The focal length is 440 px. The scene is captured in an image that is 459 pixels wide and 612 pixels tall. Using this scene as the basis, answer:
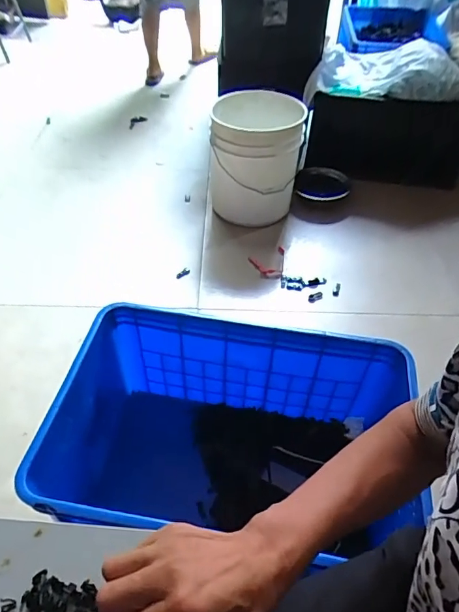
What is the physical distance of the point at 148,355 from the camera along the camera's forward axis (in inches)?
38.23

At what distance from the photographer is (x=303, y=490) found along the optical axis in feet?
1.166

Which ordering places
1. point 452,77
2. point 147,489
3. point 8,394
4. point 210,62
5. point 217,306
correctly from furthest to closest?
1. point 210,62
2. point 452,77
3. point 217,306
4. point 8,394
5. point 147,489

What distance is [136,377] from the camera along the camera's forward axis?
104.5 cm

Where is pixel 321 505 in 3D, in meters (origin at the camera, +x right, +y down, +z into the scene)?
(0.072, 0.157, 0.334)

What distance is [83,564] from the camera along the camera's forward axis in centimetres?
32.5

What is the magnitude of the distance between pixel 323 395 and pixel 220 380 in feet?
0.746

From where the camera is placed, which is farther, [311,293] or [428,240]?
[428,240]

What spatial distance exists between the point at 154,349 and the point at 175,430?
195 millimetres

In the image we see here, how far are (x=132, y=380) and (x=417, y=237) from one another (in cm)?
111.3

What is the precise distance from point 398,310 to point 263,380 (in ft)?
1.943

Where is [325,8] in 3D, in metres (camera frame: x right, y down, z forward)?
(0.259, -0.805, 1.268)

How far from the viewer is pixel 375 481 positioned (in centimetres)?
35.4

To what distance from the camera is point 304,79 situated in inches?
60.45

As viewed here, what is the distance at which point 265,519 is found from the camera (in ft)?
1.064

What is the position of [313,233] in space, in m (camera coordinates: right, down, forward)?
(0.296, -0.252, 1.572)

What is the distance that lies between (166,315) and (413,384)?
479 mm

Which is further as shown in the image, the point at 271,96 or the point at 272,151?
the point at 271,96

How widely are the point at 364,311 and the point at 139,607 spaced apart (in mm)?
1184

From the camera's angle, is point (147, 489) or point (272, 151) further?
point (272, 151)

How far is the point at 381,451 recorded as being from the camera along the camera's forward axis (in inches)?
14.51

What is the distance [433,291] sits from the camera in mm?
1380

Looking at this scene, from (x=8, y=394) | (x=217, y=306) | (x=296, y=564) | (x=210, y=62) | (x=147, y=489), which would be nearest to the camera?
(x=296, y=564)
